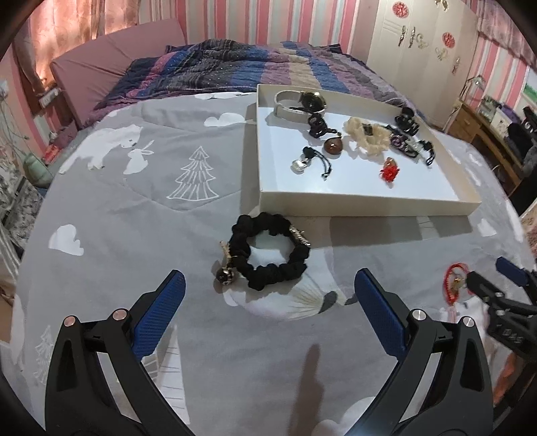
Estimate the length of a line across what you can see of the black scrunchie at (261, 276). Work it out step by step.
True span ~ 5.5 cm
Edges: (257, 216), (279, 282)
Apparent span = sqrt((279 - 257)**2 + (282 - 216)**2) = 70 px
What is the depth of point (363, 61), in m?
1.698
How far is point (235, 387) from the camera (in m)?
0.103
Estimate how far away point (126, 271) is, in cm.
14.2
